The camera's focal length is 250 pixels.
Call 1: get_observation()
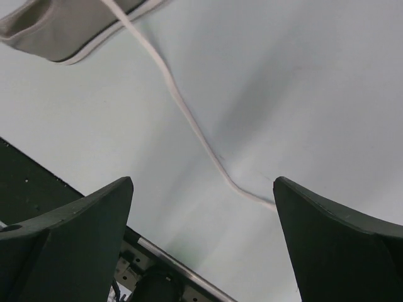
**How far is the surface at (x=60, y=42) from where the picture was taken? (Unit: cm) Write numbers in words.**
twenty-six centimetres

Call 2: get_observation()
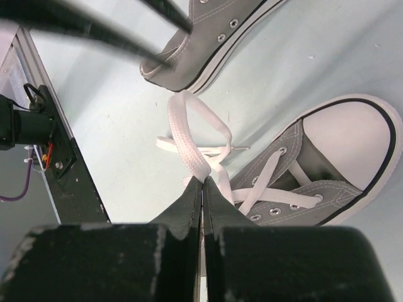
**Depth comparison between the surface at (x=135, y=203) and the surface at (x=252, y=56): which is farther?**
the surface at (x=135, y=203)

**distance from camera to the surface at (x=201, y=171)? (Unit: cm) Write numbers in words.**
thirteen centimetres

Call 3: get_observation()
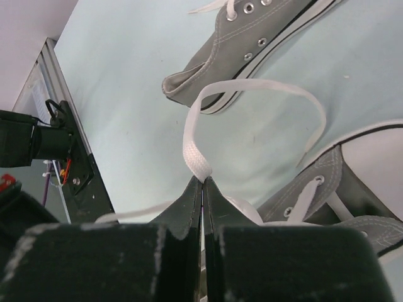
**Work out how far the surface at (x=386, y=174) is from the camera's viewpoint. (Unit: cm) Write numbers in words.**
sixteen centimetres

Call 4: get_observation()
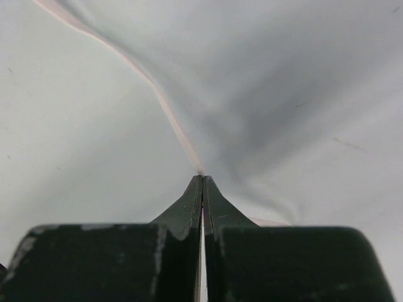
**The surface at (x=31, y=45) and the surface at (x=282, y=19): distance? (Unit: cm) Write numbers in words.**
seventeen centimetres

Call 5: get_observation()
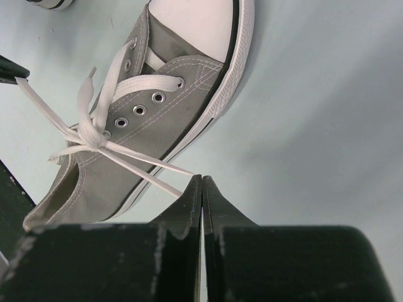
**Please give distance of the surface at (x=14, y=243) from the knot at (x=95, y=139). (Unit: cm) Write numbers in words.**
thirty-two centimetres

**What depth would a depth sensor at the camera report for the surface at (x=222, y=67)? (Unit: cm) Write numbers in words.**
seventeen centimetres

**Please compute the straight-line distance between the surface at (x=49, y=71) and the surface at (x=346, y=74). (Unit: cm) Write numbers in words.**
thirty centimetres

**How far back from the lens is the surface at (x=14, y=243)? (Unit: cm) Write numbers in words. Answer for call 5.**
thirty-six centimetres

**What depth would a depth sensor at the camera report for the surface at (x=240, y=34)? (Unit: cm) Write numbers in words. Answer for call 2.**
twenty-six centimetres

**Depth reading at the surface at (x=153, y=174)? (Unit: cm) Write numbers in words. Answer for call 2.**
thirty-four centimetres

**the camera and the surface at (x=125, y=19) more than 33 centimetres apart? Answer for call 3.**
yes

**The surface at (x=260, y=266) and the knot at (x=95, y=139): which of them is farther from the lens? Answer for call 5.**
the knot at (x=95, y=139)

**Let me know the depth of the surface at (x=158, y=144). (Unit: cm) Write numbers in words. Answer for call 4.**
nineteen centimetres

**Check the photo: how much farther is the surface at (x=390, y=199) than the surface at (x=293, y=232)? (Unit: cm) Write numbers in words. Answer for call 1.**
seventeen centimetres

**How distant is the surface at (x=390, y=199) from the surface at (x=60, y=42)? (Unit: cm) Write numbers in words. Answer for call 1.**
forty-one centimetres

